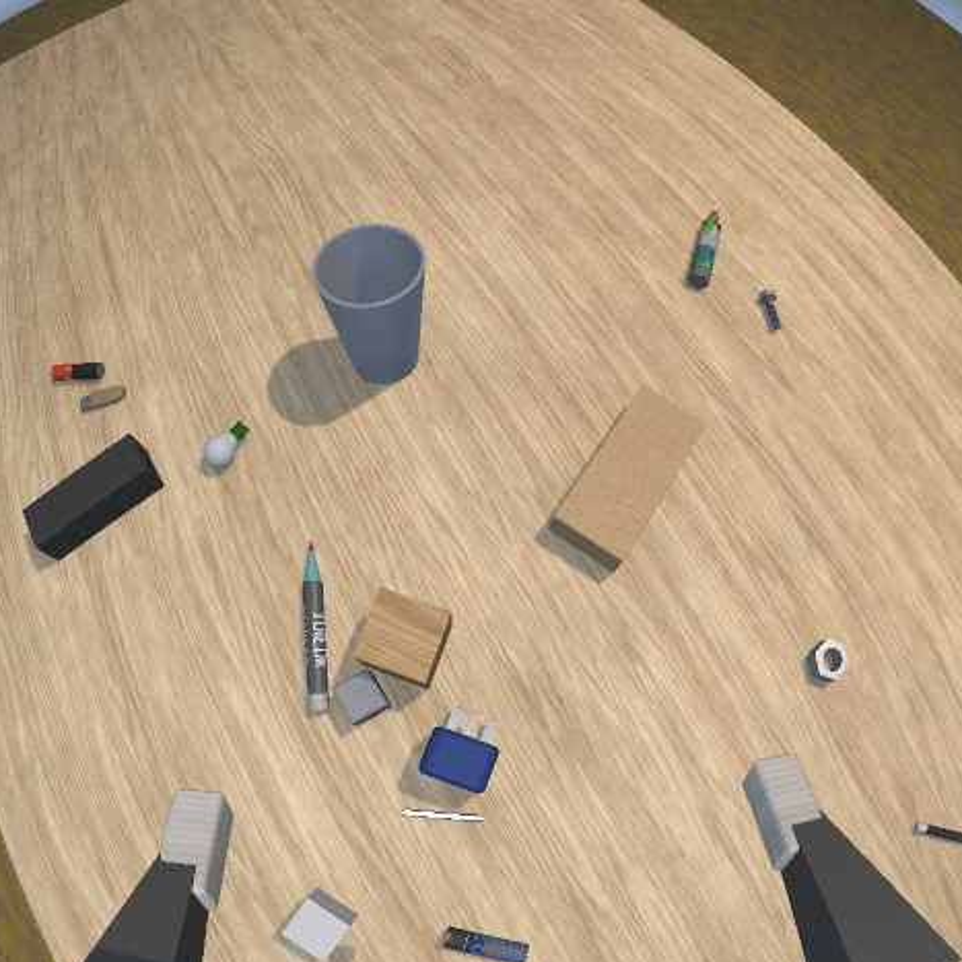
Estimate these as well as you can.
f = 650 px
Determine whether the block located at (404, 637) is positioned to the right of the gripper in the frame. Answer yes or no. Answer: No.
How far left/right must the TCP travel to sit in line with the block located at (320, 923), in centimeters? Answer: 8 centimeters left.
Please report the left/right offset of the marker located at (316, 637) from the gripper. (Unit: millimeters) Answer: 83 millimeters left.
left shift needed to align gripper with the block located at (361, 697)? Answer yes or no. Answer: Yes.
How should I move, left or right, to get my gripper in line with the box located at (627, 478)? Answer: Right.
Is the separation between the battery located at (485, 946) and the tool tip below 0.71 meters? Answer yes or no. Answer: Yes.
